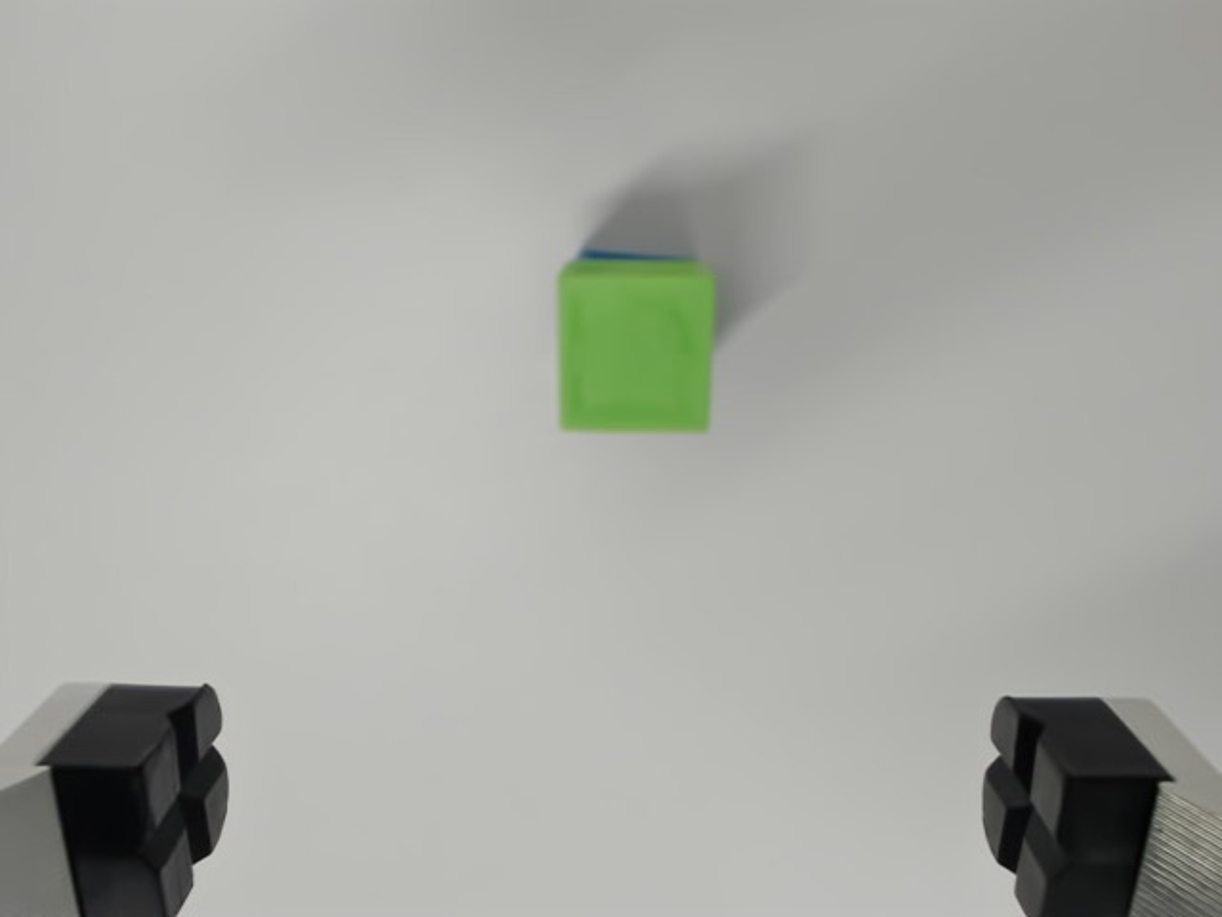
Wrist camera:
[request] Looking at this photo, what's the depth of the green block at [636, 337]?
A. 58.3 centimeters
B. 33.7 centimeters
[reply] B. 33.7 centimeters
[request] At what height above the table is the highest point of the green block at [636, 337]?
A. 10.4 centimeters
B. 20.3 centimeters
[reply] A. 10.4 centimeters
